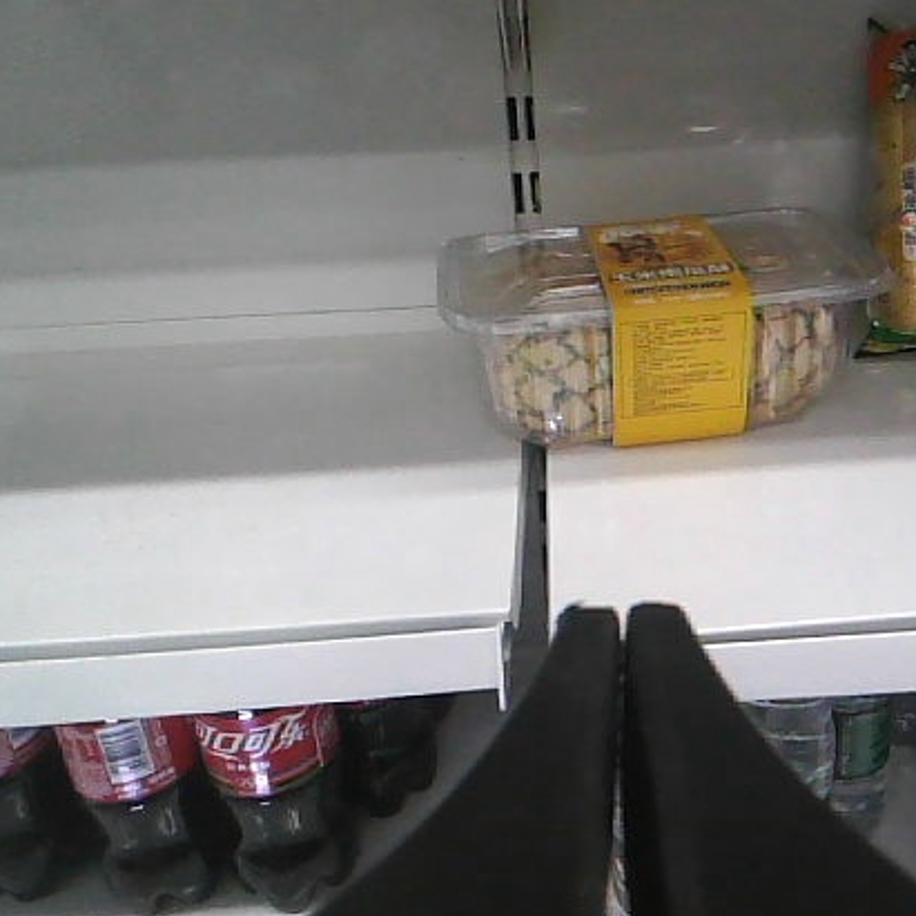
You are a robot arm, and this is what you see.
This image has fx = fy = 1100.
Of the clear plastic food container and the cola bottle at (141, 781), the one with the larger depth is the cola bottle.
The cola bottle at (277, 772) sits 25.5 in from the camera.
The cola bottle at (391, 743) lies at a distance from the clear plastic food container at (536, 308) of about 13.4 in.
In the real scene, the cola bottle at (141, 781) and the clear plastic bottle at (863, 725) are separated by 17.1 in, point to point.
